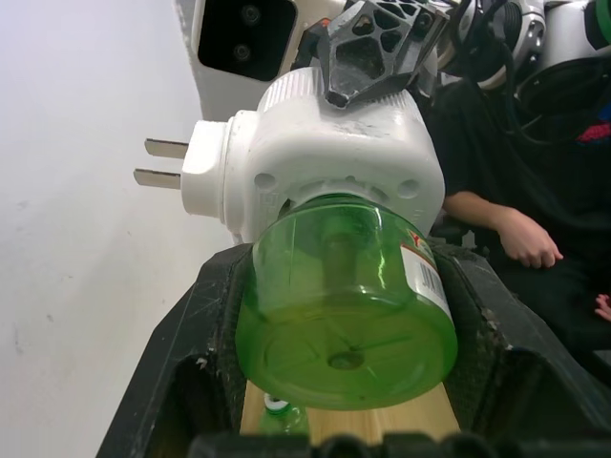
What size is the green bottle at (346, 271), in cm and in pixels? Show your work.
Physical span ≈ 4.8 cm
Edges: (346, 197), (346, 409)
Span in the image = 409 − 197 = 212 px
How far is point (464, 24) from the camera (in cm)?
23.4
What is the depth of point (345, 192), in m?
0.092
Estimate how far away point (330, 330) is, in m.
0.068
